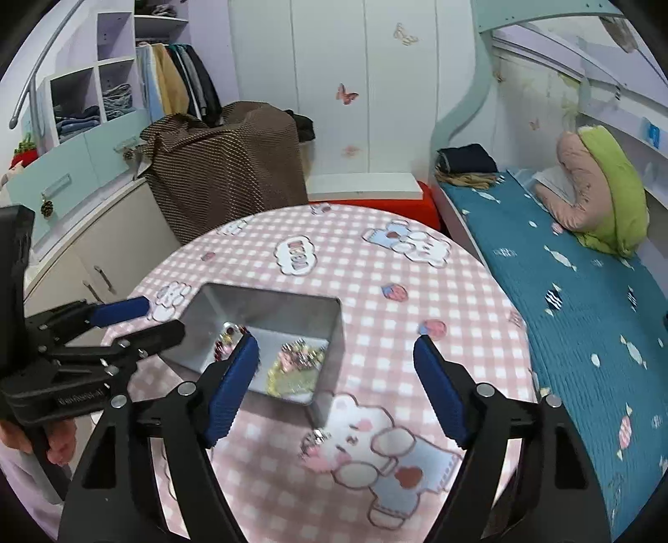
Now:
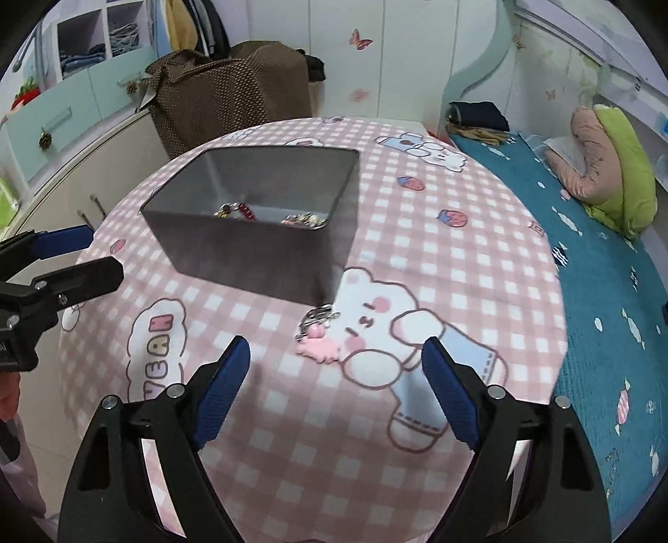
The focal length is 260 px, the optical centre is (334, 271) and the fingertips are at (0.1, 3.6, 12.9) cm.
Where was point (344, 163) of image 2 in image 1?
[330, 309]
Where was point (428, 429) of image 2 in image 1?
[399, 514]
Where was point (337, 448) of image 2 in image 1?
[332, 527]
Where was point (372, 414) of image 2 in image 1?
[356, 505]
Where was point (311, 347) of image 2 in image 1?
[310, 464]
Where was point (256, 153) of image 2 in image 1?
[250, 292]
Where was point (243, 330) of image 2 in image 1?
[257, 448]
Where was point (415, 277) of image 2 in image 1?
[393, 399]
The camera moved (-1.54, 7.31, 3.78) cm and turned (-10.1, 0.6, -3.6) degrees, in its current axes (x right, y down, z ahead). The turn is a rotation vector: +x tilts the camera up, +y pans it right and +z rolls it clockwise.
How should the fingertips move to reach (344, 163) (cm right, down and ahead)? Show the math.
Match in image 1: (330, 309)
Lens distortion: too large to triangulate
Depth ~ 18.4 cm
Right of the camera ~ 0.8 cm
Down from the camera ~ -8.1 cm
From the fingertips = (right, down, depth) - fingertips = (0.8, -8.1, 18.4) - (0.1, 3.6, 12.9) = (0.7, -11.7, 5.5) cm
Would closing now pinch that exact spot? no
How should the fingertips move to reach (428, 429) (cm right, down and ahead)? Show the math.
Match in image 1: (399, 514)
Lens distortion: significant, but it mostly cancels in the depth
Without the rotation = (399, 514) rotated by (10.1, -0.6, 3.6) degrees = (376, 442)
Disparity in x = 376 - 428 = -52 px
Pixels from centre = 376 - 334 = 42 px
Depth = (focal length * move right - pixels from centre * move ahead) / disparity = (260 * (-1.54) - 42 * 3.78) / (-52) = (-400.4 - 158.76) / (-52) = -559.16 / (-52) = 10.8 cm
Right of the camera ~ 4.9 cm
Down from the camera ~ 8.1 cm
From the fingertips = (right, down, depth) - fingertips = (4.9, 8.1, 10.8) - (0.1, 3.6, 12.9) = (4.8, 4.5, -2.1) cm
Would closing now pinch that exact spot? no
